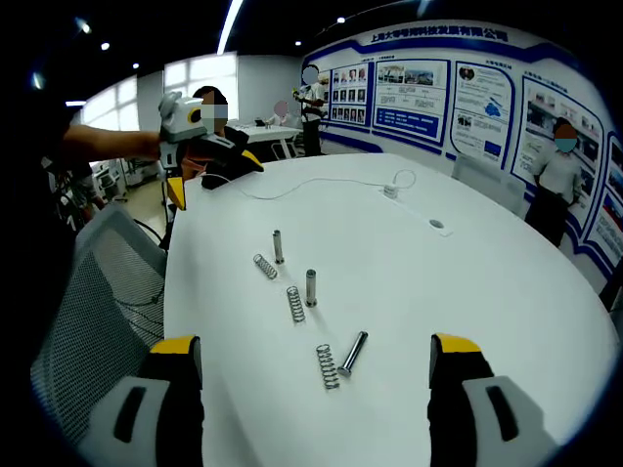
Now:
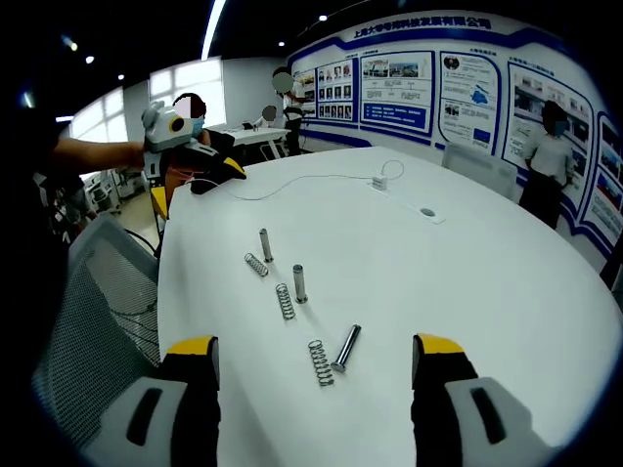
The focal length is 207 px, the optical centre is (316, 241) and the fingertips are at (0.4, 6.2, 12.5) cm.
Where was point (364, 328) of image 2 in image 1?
[370, 334]
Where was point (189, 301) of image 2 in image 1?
[197, 298]
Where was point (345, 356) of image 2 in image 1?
[351, 361]
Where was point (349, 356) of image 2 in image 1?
[355, 361]
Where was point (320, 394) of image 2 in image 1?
[326, 397]
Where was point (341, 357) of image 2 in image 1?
[348, 361]
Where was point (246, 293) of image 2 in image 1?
[254, 294]
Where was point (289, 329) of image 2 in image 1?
[297, 332]
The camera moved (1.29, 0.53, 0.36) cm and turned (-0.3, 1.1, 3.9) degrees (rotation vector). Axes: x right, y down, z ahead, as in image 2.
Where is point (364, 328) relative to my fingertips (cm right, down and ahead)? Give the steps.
Match in image 1: (370, 334)
Lens distortion: small
With the camera's turn undone = (370, 334) rotated by (0.3, -1.1, -3.9) degrees = (372, 329)
Disparity in x = 372 - 364 = 8 px, too small to triangulate
Depth ≈ 22.8 cm
Right of the camera ≈ 5.7 cm
Down from the camera ≈ 10.4 cm
Offset = (right, down, depth) - fingertips = (5.7, 10.4, 22.8) - (0.4, 6.2, 12.5) = (5.3, 4.2, 10.3) cm
Between the fingers? no
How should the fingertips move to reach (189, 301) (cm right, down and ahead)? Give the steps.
Match in image 1: (197, 298)
Lens distortion: too large to triangulate
Depth ≈ 25.7 cm
Right of the camera ≈ -19.0 cm
Down from the camera ≈ 8.9 cm
Offset = (right, down, depth) - fingertips = (-19.0, 8.9, 25.7) - (0.4, 6.2, 12.5) = (-19.4, 2.7, 13.2) cm
Between the fingers? no
